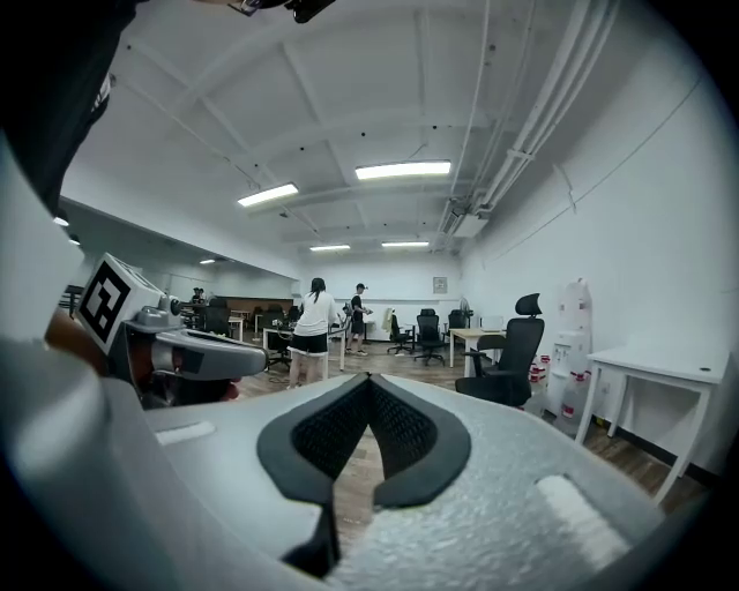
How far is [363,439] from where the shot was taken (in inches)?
46.45

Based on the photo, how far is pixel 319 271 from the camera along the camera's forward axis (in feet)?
20.215

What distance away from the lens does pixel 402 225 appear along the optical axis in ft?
14.735

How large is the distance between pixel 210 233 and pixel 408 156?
4.169 m

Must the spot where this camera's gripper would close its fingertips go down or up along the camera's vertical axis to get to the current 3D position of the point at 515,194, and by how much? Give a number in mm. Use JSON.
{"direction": "up", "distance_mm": 1579}

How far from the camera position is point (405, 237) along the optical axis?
4610mm

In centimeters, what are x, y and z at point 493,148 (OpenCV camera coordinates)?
(164.4, -187.2, 160.4)

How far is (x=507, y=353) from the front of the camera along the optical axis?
126.4 cm

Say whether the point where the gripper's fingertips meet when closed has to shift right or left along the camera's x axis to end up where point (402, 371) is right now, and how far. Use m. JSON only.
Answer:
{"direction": "right", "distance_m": 0.614}

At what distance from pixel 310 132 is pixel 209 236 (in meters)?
2.915

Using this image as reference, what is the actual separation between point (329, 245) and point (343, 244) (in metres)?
0.425

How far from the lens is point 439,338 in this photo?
3.644 meters

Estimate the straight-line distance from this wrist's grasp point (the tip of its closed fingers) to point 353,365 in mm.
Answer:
3412

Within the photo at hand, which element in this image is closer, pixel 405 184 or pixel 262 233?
pixel 405 184

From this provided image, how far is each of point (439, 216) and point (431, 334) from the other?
110.23 inches

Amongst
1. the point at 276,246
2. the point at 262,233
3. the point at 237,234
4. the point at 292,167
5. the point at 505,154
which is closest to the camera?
the point at 505,154

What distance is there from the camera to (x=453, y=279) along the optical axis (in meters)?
5.249

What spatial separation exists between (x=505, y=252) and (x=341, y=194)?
10.943 feet

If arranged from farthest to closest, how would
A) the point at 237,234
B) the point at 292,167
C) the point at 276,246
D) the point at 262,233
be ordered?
the point at 276,246 → the point at 262,233 → the point at 237,234 → the point at 292,167

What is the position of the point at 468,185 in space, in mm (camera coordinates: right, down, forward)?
(1848, -1955, 2680)

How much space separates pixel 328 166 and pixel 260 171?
4.401 feet

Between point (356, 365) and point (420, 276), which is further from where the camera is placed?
point (420, 276)

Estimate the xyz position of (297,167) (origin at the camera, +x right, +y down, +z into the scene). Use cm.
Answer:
(-128.9, -223.8, 266.1)

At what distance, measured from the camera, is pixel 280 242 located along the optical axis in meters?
5.099

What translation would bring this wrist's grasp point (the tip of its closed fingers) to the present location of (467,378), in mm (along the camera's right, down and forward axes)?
(923, 757, 1288)

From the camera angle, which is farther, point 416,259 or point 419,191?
point 416,259

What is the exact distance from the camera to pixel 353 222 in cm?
449.1
